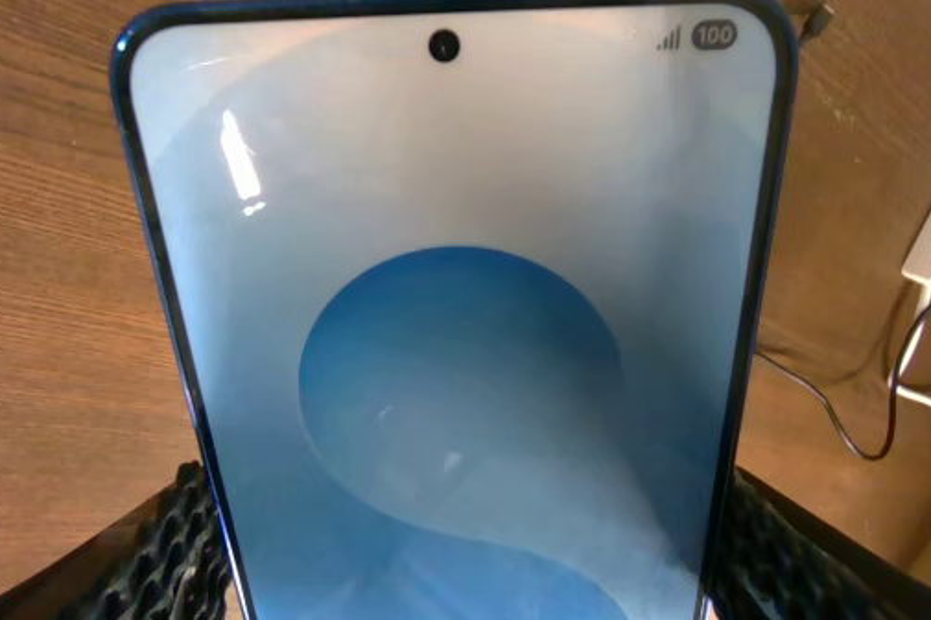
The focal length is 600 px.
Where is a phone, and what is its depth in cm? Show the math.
Location: (459, 174)
Edges: (168, 317), (758, 298)
Size in the image = sqrt((758 - 168)**2 + (317 - 298)**2) = 590 px
Actual size ~ 7.4 cm
Distance from the camera = focal length * actual size / size in the image = 600 * 7.4 / 590 = 7.5 cm
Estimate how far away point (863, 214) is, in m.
0.434
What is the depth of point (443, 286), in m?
0.074
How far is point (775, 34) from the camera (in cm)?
6.2
